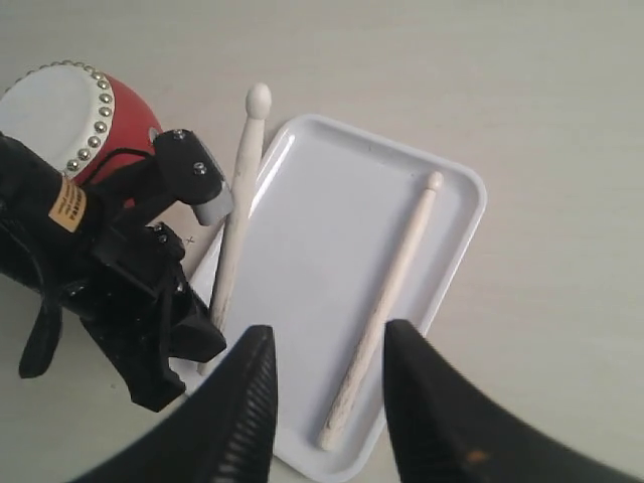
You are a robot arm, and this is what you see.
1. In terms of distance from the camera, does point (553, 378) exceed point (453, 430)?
Yep.
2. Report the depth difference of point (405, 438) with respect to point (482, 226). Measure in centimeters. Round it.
About -31cm.
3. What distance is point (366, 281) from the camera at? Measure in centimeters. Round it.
About 41cm.
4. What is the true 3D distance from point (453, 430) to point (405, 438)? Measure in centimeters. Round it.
About 3cm.
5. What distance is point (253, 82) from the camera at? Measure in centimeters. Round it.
About 52cm.
